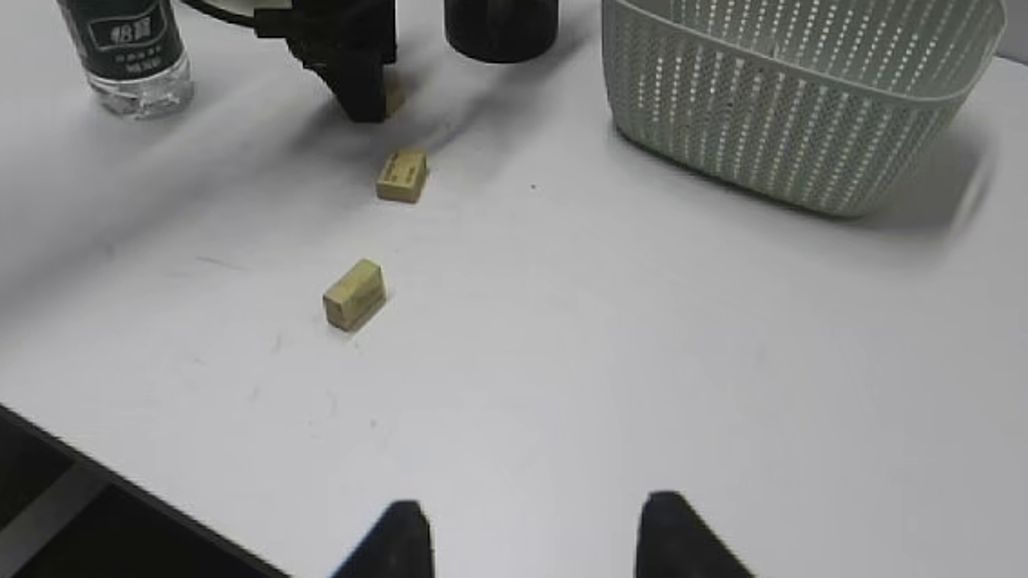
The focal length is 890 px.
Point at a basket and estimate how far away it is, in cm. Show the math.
Location: (800, 89)
Opposite edges: (610, 97), (965, 97)
Size in the image = 965 - 610 = 355 px
Real size ≈ 19.1 cm
Distance from the camera = focal length × real size / size in the image = 890 × 19.1 / 355 = 47.9 cm
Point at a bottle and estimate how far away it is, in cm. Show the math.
Location: (122, 26)
Opposite edges: (82, 57), (174, 22)
Size in the image = √((174 - 82)² + (57 - 22)²) = 98 px
Real size ≈ 5.5 cm
Distance from the camera = focal length × real size / size in the image = 890 × 5.5 / 98 = 49.9 cm
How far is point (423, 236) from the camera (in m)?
0.488
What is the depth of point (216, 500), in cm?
38.3
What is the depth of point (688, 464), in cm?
40.1
